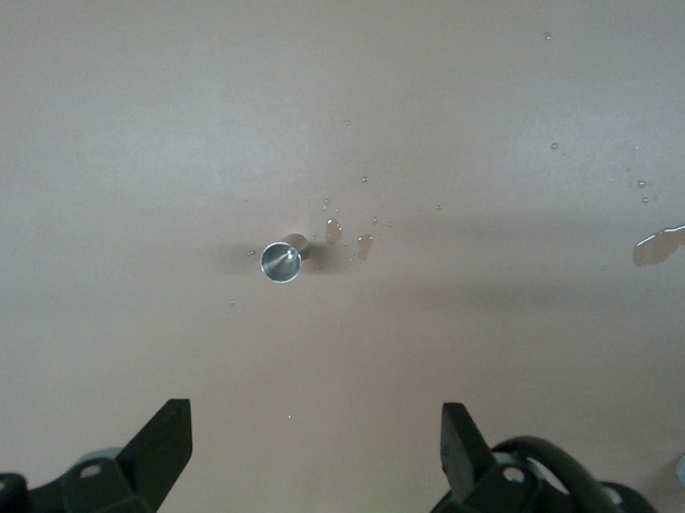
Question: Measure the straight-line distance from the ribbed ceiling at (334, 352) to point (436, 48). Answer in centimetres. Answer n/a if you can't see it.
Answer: n/a

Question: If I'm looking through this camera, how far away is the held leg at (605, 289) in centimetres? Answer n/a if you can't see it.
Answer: n/a

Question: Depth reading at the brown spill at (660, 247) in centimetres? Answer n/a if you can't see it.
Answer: 59.9 cm

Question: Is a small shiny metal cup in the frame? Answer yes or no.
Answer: Yes

